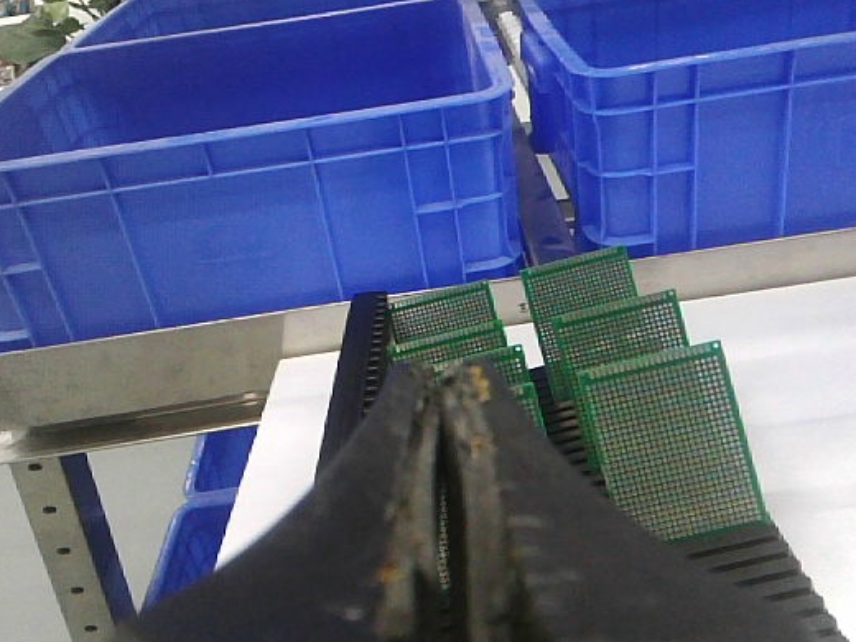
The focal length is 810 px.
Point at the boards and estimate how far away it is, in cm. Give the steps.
Pixel: (667, 432)
Endpoints: (642, 354), (691, 535)
Size in pixels = sqrt((691 - 642)^2 + (535 - 354)^2) = 188 px
Physical size ≈ 7.5 cm
Distance from the camera = focal length * physical size / size in pixels = 810 * 7.5 / 188 = 32.3 cm
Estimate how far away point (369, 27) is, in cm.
81.5
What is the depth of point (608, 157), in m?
0.57
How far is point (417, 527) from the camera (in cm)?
8.4
